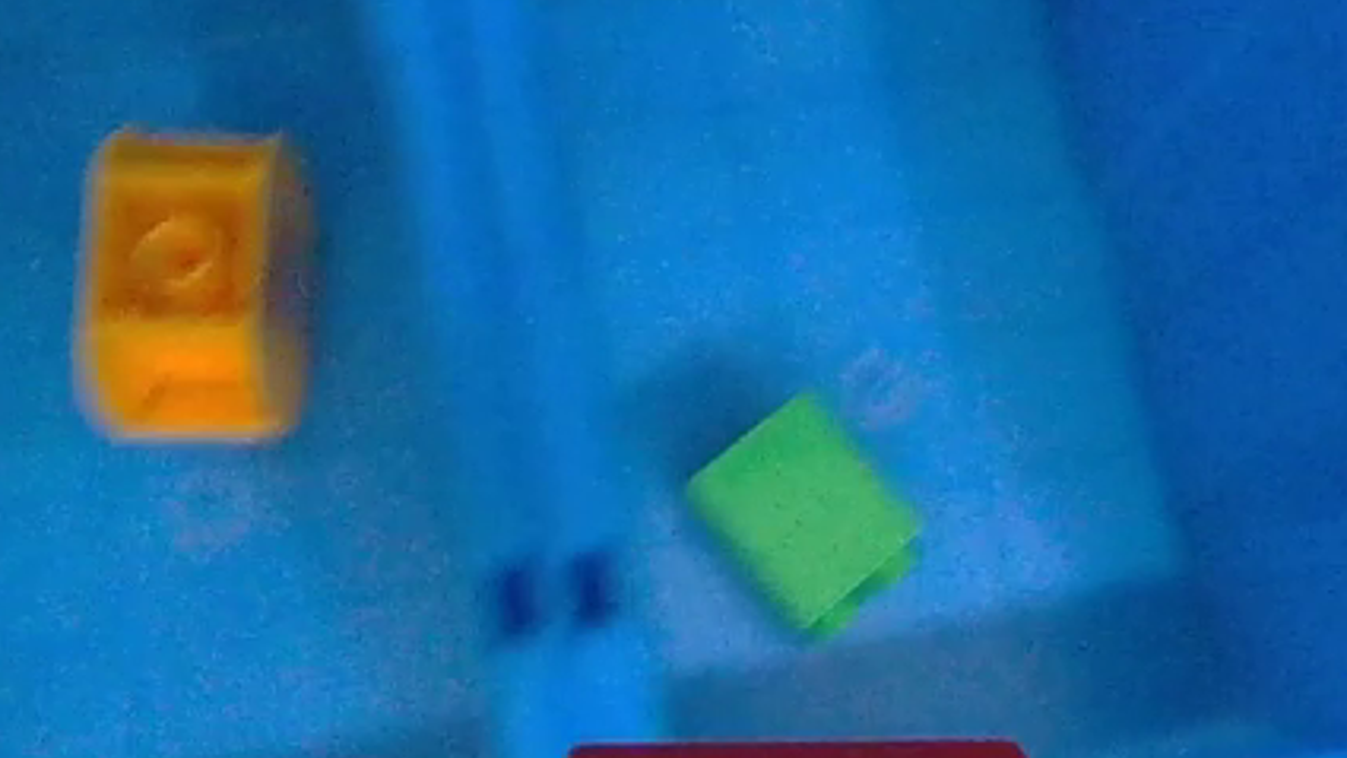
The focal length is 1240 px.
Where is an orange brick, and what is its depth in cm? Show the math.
Location: (188, 287)
Edge pixels: (188, 442), (194, 138)
Size in pixels = √((194 − 188)² + (442 − 138)²) = 304 px
Physical size ≈ 6.0 cm
Depth = focal length × physical size / size in pixels = 1240 × 6.0 / 304 = 24.5 cm
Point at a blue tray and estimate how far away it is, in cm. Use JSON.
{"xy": [435, 236], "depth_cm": 17.4}
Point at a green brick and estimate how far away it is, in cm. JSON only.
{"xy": [803, 515], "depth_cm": 25.1}
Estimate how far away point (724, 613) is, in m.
0.278
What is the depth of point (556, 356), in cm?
17.3
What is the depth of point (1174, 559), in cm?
29.1
